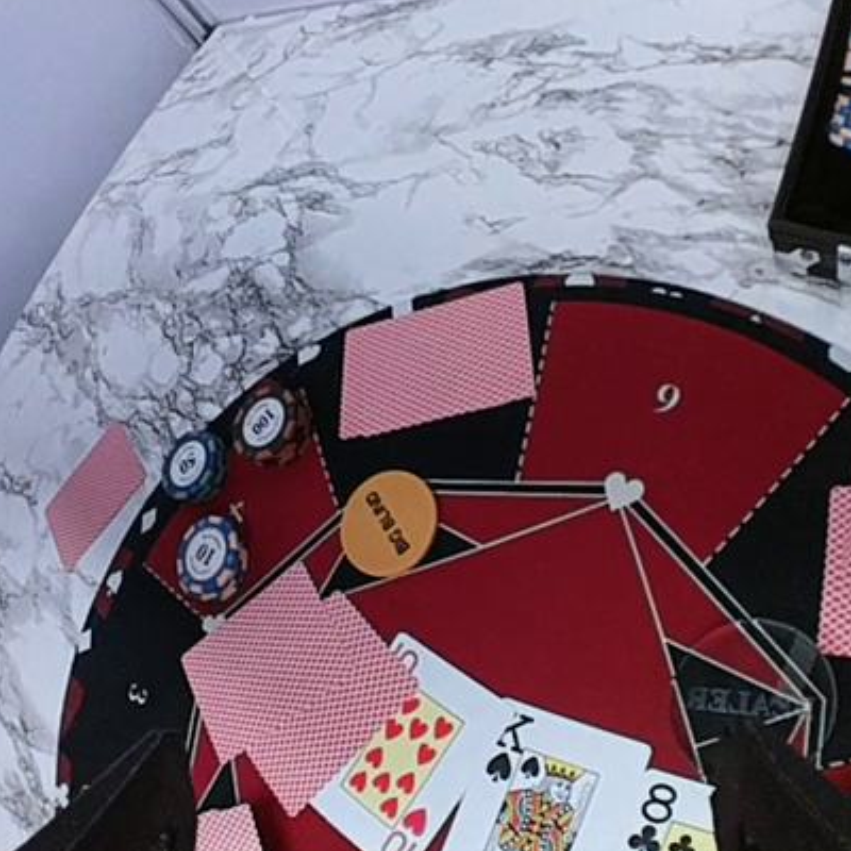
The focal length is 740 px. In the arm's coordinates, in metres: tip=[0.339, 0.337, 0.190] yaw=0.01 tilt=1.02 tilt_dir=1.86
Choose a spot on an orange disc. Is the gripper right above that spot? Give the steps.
Orange disc: at (388, 528)
Going straight down, the gripper lands at: (652, 762)
Error right in the image ~ -0.107 m
Error up in the image ~ 0.106 m
Image right, in the arm's axes = (cos(yaw), sin(yaw)) = (cos(0.01), sin(0.01)) = (1.000, 0.010)
Image up, in the arm's axes = (-sin(yaw), cos(yaw)) = (-0.010, 1.000)
Move = error right * image right + error up * image up = -0.107 * (1.000, 0.010) + 0.106 * (-0.010, 1.000) = (-0.108, 0.105) m
Goal = tip + move = (0.339, 0.337) + (-0.108, 0.105) = (0.231, 0.442) m
Distance to move = sqrt((-0.108)**2 + 0.105**2) = 0.151 m
Lined up (within 0.02 m)? 0.151 >= 0.02, so no
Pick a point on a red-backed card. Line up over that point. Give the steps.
Red-backed card: at (109, 475)
Going straight down, the gripper lands at: (652, 762)
Error right in the image ~ -0.316 m
Error up in the image ~ 0.169 m
Image right, in the arm's axes = (cos(yaw), sin(yaw)) = (cos(0.01), sin(0.01)) = (1.000, 0.010)
Image up, in the arm's axes = (-sin(yaw), cos(yaw)) = (-0.010, 1.000)
Move = error right * image right + error up * image up = -0.316 * (1.000, 0.010) + 0.169 * (-0.010, 1.000) = (-0.318, 0.166) m
Goal = tip + move = (0.339, 0.337) + (-0.318, 0.166) = (0.021, 0.503) m
Distance to move = sqrt((-0.318)**2 + 0.166**2) = 0.359 m
Lined up before moving (within 0.02 m)? 0.359 >= 0.02, so no
